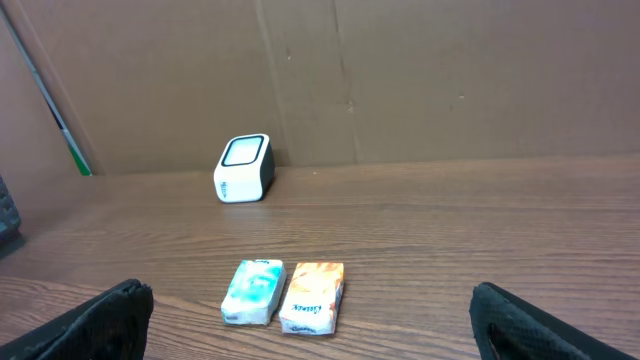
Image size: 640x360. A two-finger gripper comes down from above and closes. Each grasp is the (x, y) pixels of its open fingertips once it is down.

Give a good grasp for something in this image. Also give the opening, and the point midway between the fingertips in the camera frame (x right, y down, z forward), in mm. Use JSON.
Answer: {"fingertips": [[220, 321], [291, 275]], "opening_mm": 90, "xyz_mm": [-64, 130, 356]}

